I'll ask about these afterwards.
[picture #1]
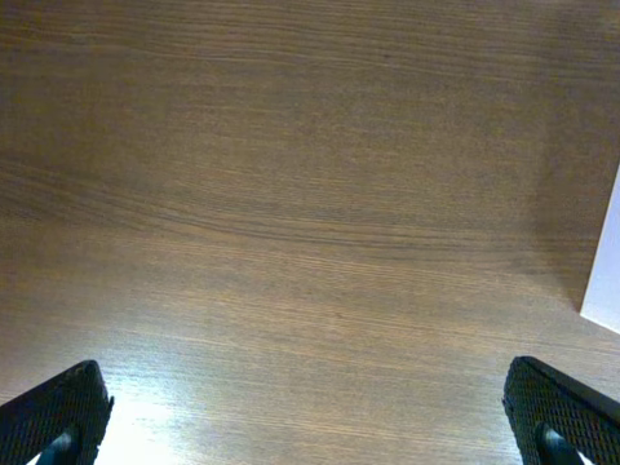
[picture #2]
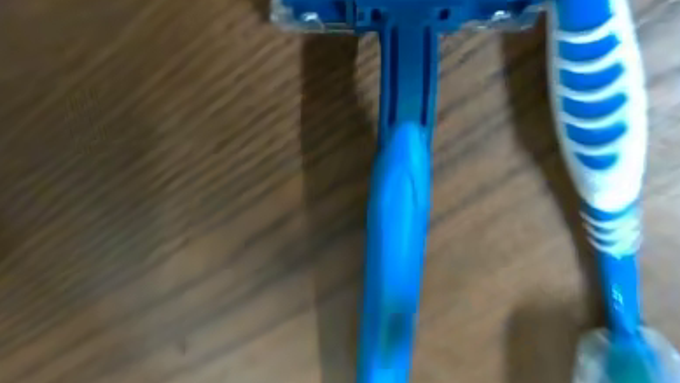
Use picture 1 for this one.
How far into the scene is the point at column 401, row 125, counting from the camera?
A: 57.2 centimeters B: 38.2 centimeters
B: 38.2 centimeters
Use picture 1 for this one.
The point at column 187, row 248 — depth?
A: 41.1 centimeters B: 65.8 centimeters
A: 41.1 centimeters
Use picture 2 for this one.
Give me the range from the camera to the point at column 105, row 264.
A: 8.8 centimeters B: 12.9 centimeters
B: 12.9 centimeters
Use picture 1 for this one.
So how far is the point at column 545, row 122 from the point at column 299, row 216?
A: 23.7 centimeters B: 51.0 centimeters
A: 23.7 centimeters
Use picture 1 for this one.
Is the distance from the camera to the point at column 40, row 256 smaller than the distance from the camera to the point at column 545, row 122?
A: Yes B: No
B: No
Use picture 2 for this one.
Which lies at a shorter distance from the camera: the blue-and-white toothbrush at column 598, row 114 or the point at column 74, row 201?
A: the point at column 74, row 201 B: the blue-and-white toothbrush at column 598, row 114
B: the blue-and-white toothbrush at column 598, row 114
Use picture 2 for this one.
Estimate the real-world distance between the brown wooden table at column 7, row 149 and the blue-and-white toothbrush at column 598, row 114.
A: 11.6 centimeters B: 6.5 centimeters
A: 11.6 centimeters
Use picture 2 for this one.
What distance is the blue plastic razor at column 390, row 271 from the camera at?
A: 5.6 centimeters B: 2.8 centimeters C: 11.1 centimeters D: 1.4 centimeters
C: 11.1 centimeters
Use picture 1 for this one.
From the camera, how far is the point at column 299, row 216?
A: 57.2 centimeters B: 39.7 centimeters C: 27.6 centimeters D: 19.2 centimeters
B: 39.7 centimeters
